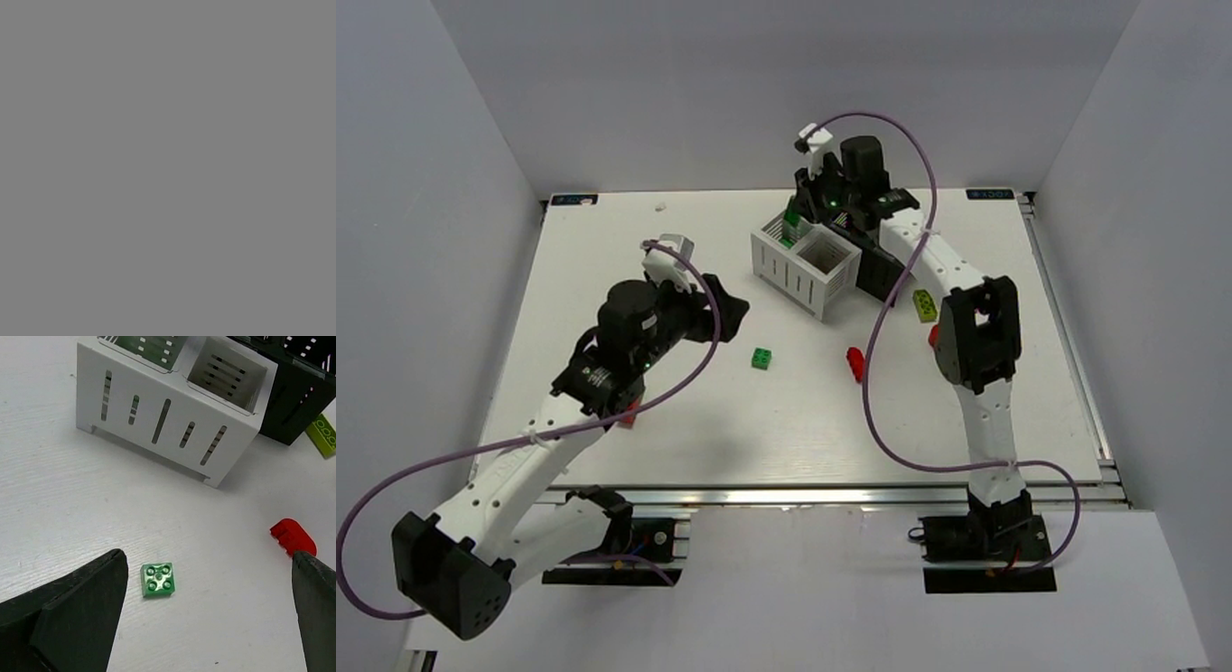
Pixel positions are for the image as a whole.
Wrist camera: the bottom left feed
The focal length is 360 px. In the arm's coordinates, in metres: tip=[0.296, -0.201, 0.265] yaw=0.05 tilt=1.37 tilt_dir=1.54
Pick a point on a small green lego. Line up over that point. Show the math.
Small green lego: at (157, 579)
Going straight down, the gripper lands at: (125, 637)
Gap right in the image: about 0.024 m
Gap up in the image: about 0.058 m
Image right, in the arm's axes = (cos(yaw), sin(yaw)) = (cos(0.05), sin(0.05)) = (0.999, 0.050)
Image up, in the arm's axes = (-sin(yaw), cos(yaw)) = (-0.050, 0.999)
Move = gap right * image right + gap up * image up = 0.024 * (0.999, 0.050) + 0.058 * (-0.050, 0.999) = (0.021, 0.059) m
Goal = tip + move = (0.296, -0.201) + (0.021, 0.059) = (0.317, -0.142) m
Length of the move = sqrt(0.021^2 + 0.059^2) = 0.063 m
Lined up before moving (within 0.02 m)? 0.063 >= 0.02, so no
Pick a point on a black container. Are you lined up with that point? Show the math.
Black container: at (300, 366)
Going straight down, the gripper lands at: (125, 637)
Gap right in the image: about 0.147 m
Gap up in the image: about 0.296 m
Image right, in the arm's axes = (cos(yaw), sin(yaw)) = (cos(0.05), sin(0.05)) = (0.999, 0.050)
Image up, in the arm's axes = (-sin(yaw), cos(yaw)) = (-0.050, 0.999)
Move = gap right * image right + gap up * image up = 0.147 * (0.999, 0.050) + 0.296 * (-0.050, 0.999) = (0.132, 0.303) m
Goal = tip + move = (0.296, -0.201) + (0.132, 0.303) = (0.428, 0.102) m
Length of the move = sqrt(0.132^2 + 0.303^2) = 0.331 m
Lined up (within 0.02 m)? 0.331 >= 0.02, so no
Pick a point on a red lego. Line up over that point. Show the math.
Red lego: at (293, 536)
Going straight down, the gripper lands at: (125, 637)
Gap right in the image: about 0.186 m
Gap up in the image: about 0.126 m
Image right, in the arm's axes = (cos(yaw), sin(yaw)) = (cos(0.05), sin(0.05)) = (0.999, 0.050)
Image up, in the arm's axes = (-sin(yaw), cos(yaw)) = (-0.050, 0.999)
Move = gap right * image right + gap up * image up = 0.186 * (0.999, 0.050) + 0.126 * (-0.050, 0.999) = (0.180, 0.135) m
Goal = tip + move = (0.296, -0.201) + (0.180, 0.135) = (0.476, -0.066) m
Length of the move = sqrt(0.180^2 + 0.135^2) = 0.225 m
Lined up before moving (within 0.02 m)? 0.225 >= 0.02, so no
